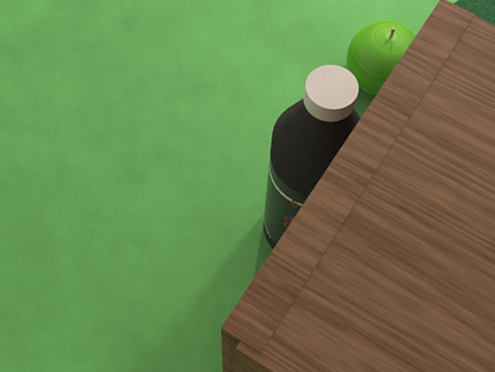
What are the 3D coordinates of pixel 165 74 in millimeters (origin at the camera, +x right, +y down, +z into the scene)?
(-73, -98, 655)

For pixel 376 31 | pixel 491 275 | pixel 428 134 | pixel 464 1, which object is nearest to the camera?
pixel 491 275

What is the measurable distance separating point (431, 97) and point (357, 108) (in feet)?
1.01

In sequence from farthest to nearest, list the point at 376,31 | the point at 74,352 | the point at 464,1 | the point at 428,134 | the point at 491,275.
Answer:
the point at 464,1 → the point at 376,31 → the point at 74,352 → the point at 428,134 → the point at 491,275

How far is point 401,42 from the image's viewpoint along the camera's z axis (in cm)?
60.4

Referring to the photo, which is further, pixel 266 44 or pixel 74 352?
pixel 266 44

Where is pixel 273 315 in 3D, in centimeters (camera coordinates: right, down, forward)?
(1.0, 5.0, 28.7)

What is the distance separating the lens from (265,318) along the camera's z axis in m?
0.29

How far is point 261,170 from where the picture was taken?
0.61 metres

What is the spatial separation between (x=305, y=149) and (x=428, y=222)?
149 millimetres

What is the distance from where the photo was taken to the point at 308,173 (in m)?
0.45

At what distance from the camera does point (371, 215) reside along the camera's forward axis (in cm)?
30.8

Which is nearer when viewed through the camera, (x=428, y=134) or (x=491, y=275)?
(x=491, y=275)

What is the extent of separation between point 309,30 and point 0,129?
0.29 metres

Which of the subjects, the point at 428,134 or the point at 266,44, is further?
the point at 266,44

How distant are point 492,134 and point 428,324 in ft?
0.31

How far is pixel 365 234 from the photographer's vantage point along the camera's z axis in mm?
304

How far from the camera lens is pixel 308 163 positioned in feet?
1.48

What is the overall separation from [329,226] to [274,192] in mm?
199

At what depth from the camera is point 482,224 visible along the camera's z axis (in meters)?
0.31

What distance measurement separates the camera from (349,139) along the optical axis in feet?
1.06

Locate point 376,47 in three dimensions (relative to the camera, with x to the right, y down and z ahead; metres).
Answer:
(0.104, -0.112, 0.603)

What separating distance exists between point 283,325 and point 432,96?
127 mm
